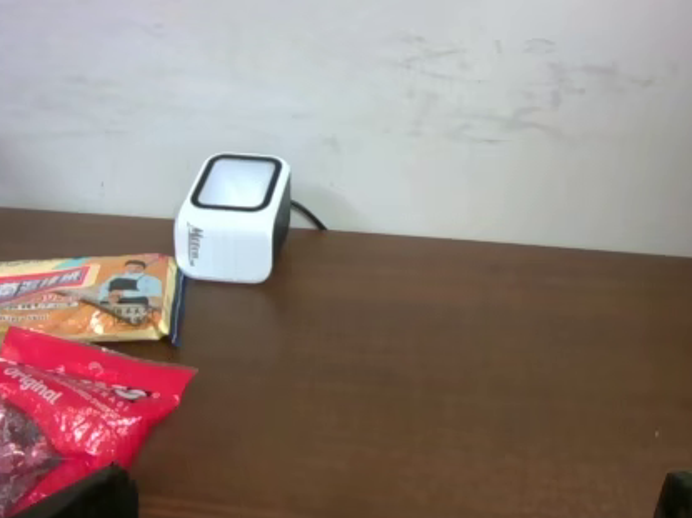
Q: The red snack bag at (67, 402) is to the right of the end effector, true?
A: no
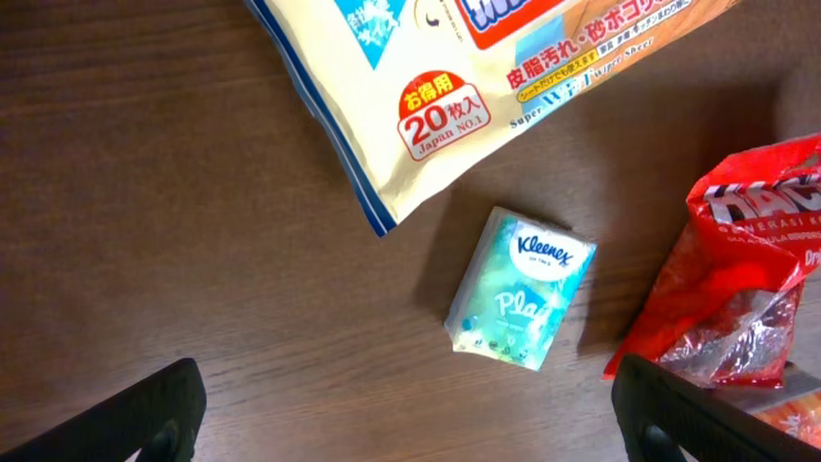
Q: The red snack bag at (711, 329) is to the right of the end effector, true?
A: yes
